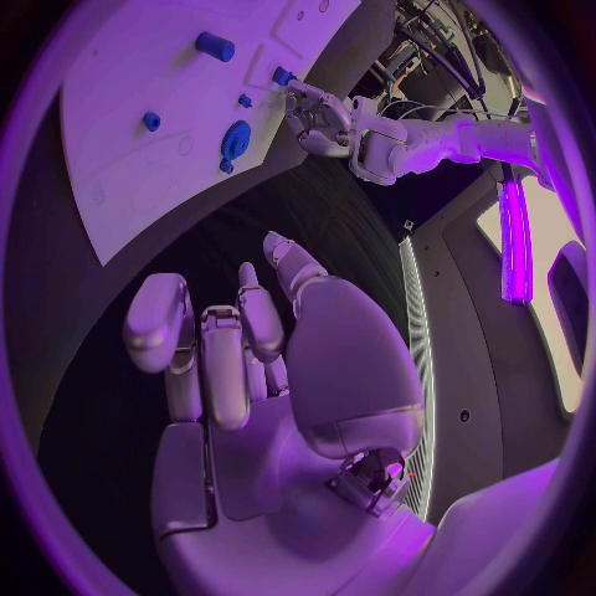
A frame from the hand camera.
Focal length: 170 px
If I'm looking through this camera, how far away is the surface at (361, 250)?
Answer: ~1548mm.
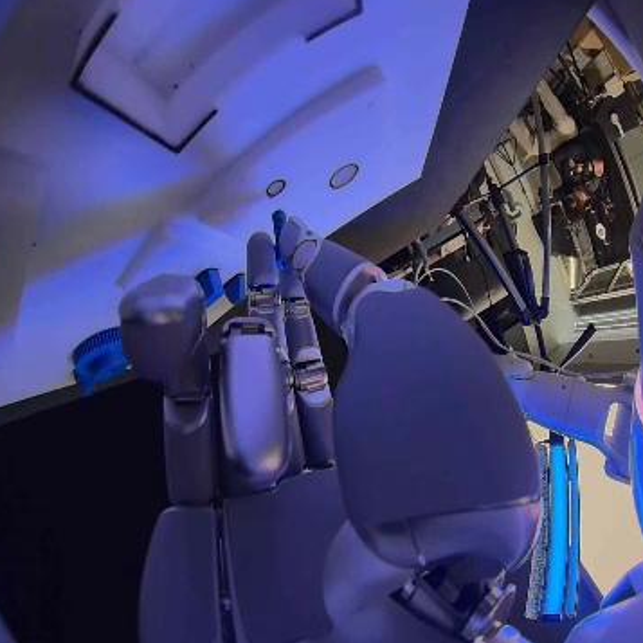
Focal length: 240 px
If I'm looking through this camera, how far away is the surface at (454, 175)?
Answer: ~291mm.
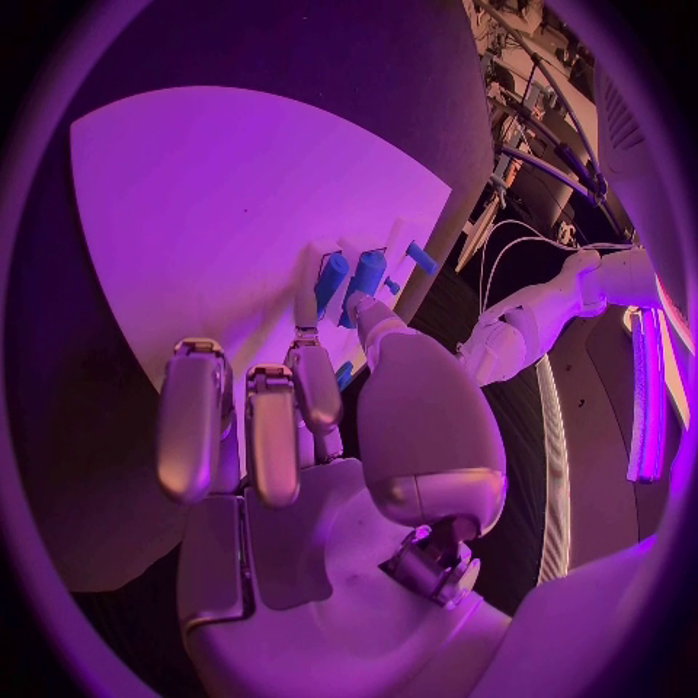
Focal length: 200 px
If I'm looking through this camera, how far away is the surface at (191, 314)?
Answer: ~80mm.
